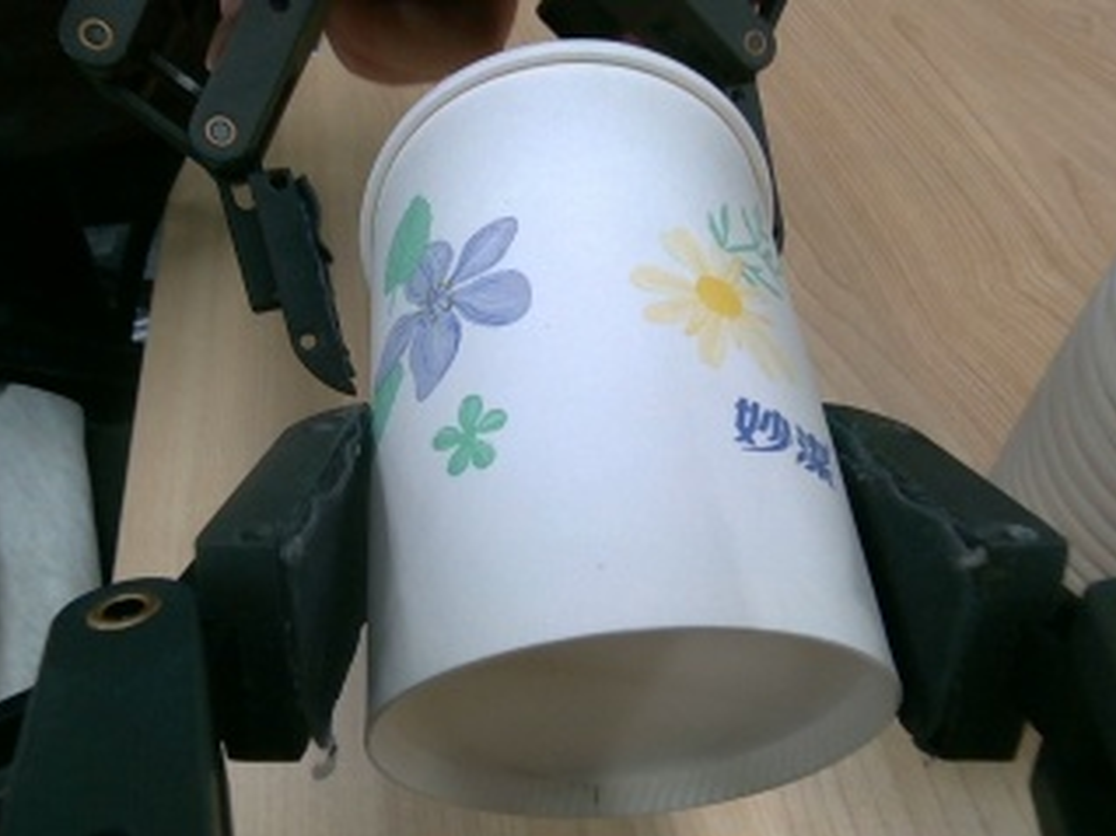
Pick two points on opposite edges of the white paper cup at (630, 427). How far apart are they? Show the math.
Real span ≈ 5.0 cm
Edge pixels: (378, 431), (823, 425)
Span in pixels = √((823 - 378)² + (431 - 425)²) = 445 px
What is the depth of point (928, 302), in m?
0.246
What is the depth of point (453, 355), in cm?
8.3
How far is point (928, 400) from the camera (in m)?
0.225
